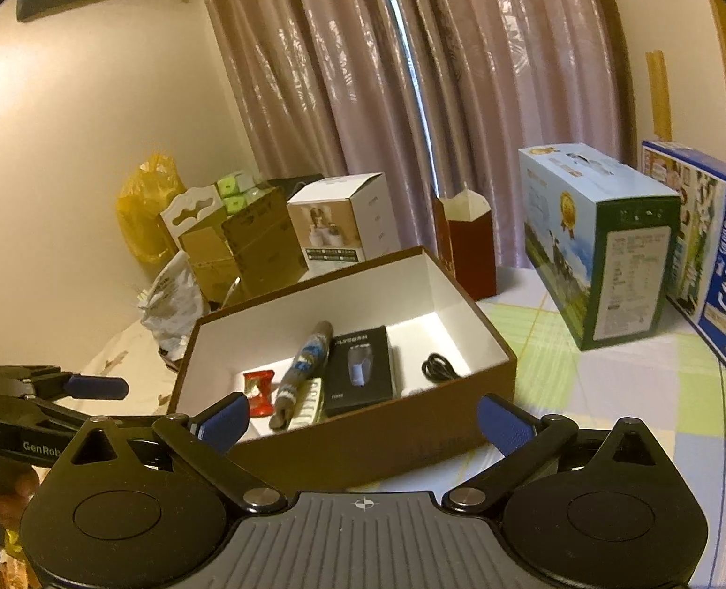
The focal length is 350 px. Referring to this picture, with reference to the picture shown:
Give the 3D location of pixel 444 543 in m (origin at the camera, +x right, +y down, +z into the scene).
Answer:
(0.013, 0.039, 0.044)

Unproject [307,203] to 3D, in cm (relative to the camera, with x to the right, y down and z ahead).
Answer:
(-9.3, -15.4, 57.1)

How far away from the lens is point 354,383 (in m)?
0.393

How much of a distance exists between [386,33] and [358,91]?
11.80 inches

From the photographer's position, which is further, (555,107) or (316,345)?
(555,107)

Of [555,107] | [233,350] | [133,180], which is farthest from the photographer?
[133,180]

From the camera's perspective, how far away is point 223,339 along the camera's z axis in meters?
0.492

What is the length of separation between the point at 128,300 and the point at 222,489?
5.956ft

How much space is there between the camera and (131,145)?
131.8cm

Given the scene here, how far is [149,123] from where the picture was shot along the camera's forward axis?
1369 mm

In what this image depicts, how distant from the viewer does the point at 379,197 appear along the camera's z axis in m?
0.607

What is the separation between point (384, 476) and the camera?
0.324m

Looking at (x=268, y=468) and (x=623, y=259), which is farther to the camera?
(x=623, y=259)

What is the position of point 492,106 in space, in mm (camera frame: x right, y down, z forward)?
(482, -711, 1120)

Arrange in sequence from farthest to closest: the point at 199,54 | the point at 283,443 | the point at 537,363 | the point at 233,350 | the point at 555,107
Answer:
the point at 199,54 > the point at 555,107 > the point at 233,350 > the point at 537,363 > the point at 283,443

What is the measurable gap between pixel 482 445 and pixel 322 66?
5.139ft

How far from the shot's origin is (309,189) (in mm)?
613

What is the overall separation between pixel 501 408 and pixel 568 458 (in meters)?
0.036

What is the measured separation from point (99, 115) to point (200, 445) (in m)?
1.824

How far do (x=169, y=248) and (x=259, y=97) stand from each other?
3.118 feet

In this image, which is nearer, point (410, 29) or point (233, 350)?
point (233, 350)

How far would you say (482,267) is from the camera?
50.2cm

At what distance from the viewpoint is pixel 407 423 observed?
0.926ft
